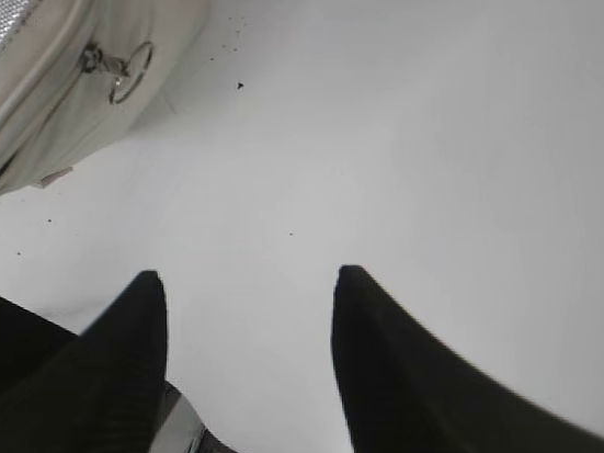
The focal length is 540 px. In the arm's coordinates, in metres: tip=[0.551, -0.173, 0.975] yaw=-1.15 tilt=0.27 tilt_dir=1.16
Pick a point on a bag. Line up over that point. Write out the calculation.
Bag: at (156, 12)
Spot straight below the gripper: (304, 169)
Offset right in the picture ≈ -0.066 m
Offset up in the picture ≈ 0.079 m
Picture right, in the arm's axes = (cos(yaw), sin(yaw)) = (cos(-1.15), sin(-1.15)) = (0.408, -0.913)
Picture up, in the arm's axes = (-sin(yaw), cos(yaw)) = (0.913, 0.408)
Move = offset right × picture right + offset up × picture up = -0.066 × (0.408, -0.913) + 0.079 × (0.913, 0.408) = (0.045, 0.092) m
Target = tip + move = (0.551, -0.173) + (0.045, 0.092) = (0.596, -0.081) m
Length of the move = √(0.045² + 0.092²) = 0.102 m
Lined up to begin with (within 0.02 m)? 0.102 ≥ 0.02, so no
